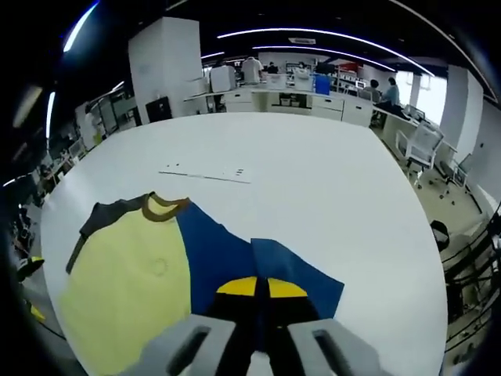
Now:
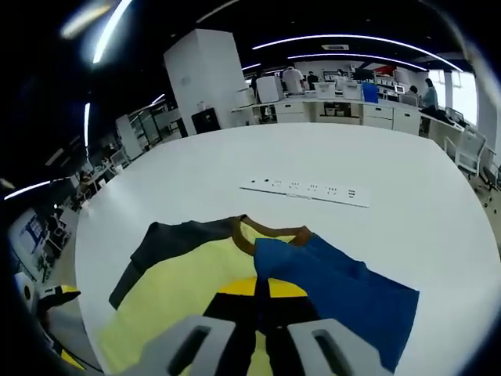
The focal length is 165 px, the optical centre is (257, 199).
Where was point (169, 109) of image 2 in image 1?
[127, 97]
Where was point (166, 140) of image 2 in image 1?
[121, 129]
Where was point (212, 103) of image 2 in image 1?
[167, 91]
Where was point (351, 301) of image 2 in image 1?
[203, 254]
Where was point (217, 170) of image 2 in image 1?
[148, 158]
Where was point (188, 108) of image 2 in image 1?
[143, 97]
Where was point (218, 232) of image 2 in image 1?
[133, 205]
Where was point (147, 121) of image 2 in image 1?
[106, 108]
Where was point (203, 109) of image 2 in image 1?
[158, 98]
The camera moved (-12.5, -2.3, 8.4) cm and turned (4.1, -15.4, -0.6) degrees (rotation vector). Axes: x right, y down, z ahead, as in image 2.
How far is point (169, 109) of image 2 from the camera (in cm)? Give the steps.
Same point in image 1: (127, 97)
Lens distortion: too large to triangulate
Depth by eye ≈ 292.4 cm
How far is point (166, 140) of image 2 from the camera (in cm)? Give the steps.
Same point in image 1: (121, 129)
Lens distortion: too large to triangulate
Depth by eye ≈ 478.3 cm
